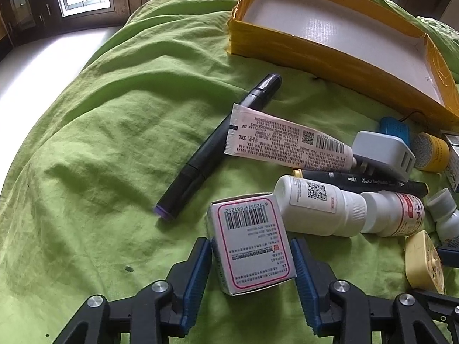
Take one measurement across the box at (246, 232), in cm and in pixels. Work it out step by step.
Real size ≈ 4.3 cm
Edges: (237, 196), (261, 289)
Size in the image = √((261 − 237)² + (289 − 196)²) = 96 px
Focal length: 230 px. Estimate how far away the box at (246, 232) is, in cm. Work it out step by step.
Depth = focal length × real size / size in the image = 230 × 4.3 / 96 = 10.3 cm
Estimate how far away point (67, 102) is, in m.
0.156
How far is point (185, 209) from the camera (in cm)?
13.7
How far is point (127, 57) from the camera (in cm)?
17.3
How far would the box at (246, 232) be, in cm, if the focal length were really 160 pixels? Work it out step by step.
Depth = focal length × real size / size in the image = 160 × 4.3 / 96 = 7.2 cm
